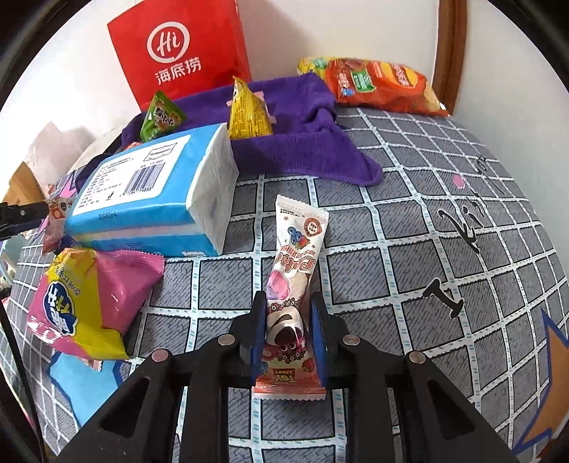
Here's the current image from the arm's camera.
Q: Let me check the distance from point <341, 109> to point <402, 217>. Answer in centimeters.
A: Around 19.2 centimeters
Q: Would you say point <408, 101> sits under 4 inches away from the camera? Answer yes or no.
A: No
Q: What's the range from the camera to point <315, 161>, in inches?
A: Around 6.8 inches
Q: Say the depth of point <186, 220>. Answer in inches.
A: Around 4.4 inches
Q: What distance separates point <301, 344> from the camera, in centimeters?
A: Around 10.0 centimeters
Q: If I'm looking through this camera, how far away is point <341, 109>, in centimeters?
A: Around 25.2 centimeters
